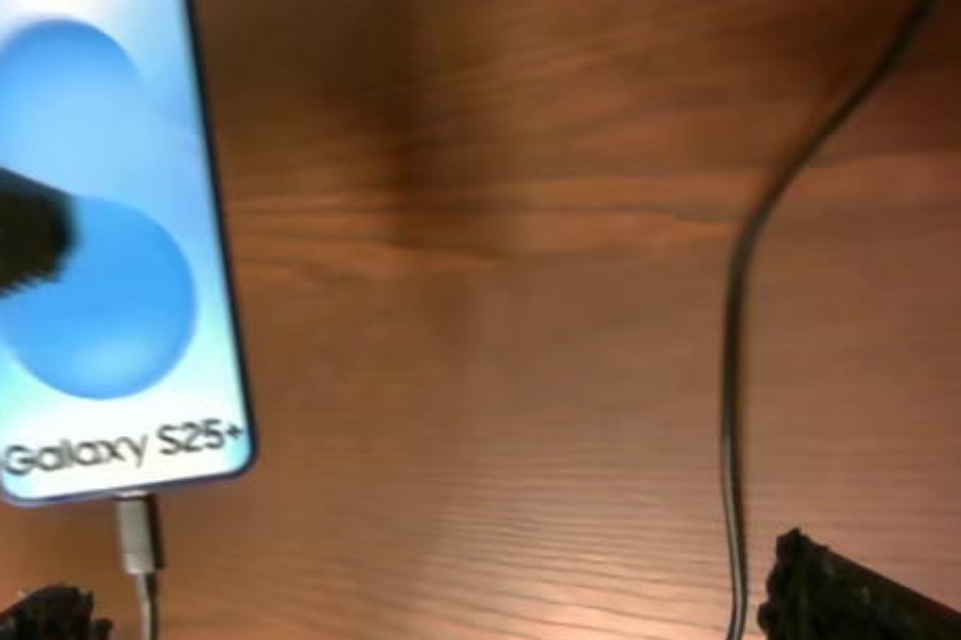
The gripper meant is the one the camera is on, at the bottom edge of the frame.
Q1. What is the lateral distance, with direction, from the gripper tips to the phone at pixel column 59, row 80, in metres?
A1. 0.09 metres left to line up with the phone at pixel column 59, row 80.

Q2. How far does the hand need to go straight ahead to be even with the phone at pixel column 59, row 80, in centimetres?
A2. 12 centimetres forward.

